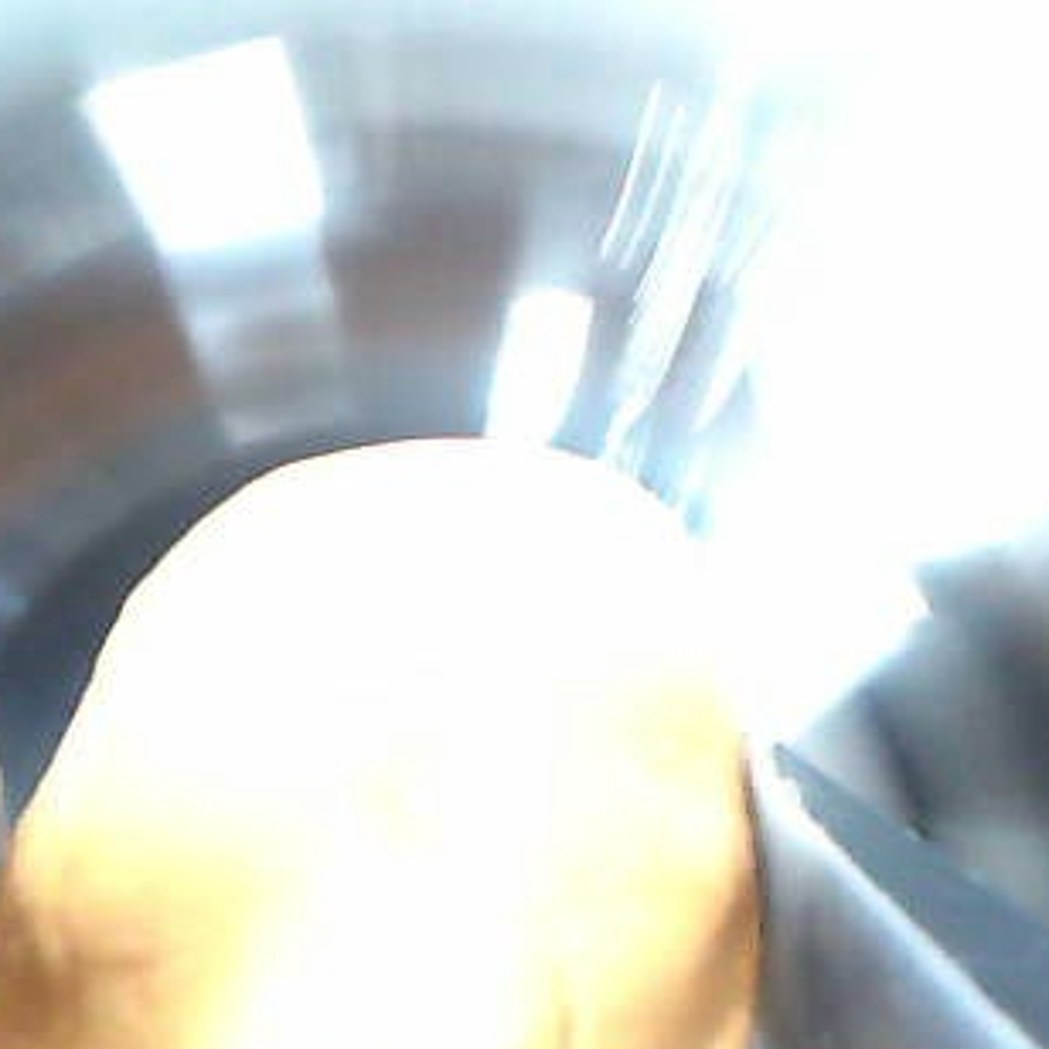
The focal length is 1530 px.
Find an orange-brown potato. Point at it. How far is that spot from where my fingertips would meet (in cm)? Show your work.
Where the fingertips would meet: pixel (359, 778), depth ≈ 13.4 cm
Orange-brown potato: pixel (376, 887), depth ≈ 10.0 cm
Ahead = object depth − fingertip depth = 10.0 − 13.4 = -3.4 cm
Right of the fingertips ≈ 0.1 cm
Down from the fingertips ≈ 0.1 cm
Distance = √(ahead² + right² + down²) = √((-3.4)² + 0.1² + 0.1²) = 3.4 cm
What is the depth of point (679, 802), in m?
0.11
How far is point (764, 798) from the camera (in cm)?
11.9
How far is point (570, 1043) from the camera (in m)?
0.10
